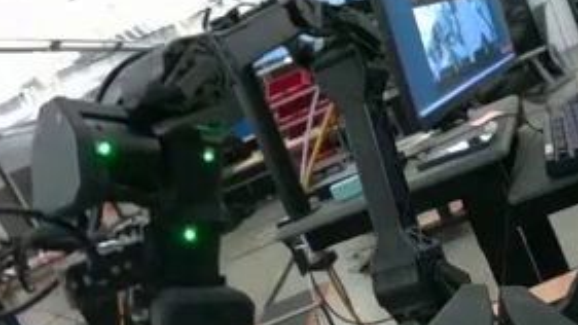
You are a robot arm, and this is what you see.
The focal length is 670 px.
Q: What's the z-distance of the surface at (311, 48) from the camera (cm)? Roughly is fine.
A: 66 cm.
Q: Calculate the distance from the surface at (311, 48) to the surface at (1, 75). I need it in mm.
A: 4890 mm.
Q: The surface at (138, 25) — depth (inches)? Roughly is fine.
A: 196 in.
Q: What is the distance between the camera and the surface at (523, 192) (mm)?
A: 1066 mm.
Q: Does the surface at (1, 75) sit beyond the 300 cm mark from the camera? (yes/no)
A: Yes.
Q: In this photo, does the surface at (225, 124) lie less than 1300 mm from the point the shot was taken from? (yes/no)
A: Yes.
